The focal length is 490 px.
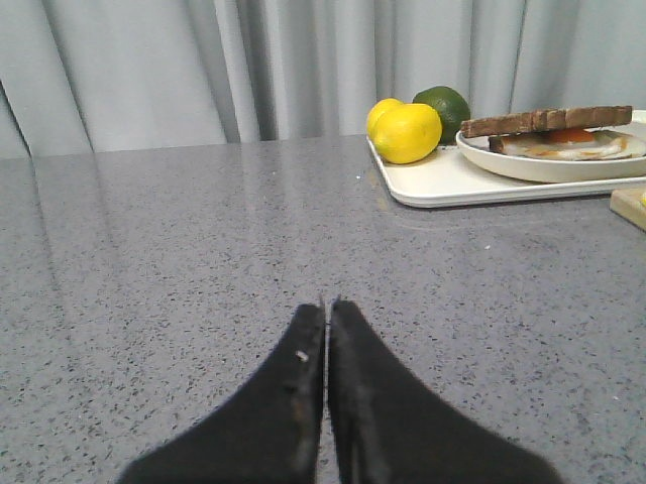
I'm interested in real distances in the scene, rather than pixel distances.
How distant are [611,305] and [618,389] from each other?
0.070 meters

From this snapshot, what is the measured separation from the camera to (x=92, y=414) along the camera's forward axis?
0.736 ft

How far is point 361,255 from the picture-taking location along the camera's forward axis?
348 millimetres

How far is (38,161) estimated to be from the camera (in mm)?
688

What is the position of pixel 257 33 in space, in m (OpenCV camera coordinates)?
(-0.091, -0.255, 0.683)

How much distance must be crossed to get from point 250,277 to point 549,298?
18.3cm

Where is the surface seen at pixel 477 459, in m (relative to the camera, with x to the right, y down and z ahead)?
(0.019, 0.029, 0.061)

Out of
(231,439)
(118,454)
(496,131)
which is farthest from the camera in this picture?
(496,131)

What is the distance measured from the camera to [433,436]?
66mm

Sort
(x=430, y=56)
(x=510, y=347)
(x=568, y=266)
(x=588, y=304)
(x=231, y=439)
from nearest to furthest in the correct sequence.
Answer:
(x=231, y=439) < (x=510, y=347) < (x=588, y=304) < (x=568, y=266) < (x=430, y=56)

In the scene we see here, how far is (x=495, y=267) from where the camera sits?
318 mm

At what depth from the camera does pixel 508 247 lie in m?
0.343

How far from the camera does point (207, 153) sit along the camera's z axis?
25.95 inches

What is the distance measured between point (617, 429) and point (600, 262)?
0.145 metres

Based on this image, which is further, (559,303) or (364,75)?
(364,75)

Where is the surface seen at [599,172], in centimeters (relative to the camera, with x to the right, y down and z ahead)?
(23.0, -3.9, 41.6)

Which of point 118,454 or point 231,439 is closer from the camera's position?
point 231,439

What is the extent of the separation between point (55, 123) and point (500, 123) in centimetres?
58.1

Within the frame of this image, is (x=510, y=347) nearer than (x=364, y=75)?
Yes

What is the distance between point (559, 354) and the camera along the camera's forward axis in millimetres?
236

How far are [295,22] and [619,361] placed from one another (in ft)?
1.899

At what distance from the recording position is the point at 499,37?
67.2 cm

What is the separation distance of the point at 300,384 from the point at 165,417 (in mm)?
162
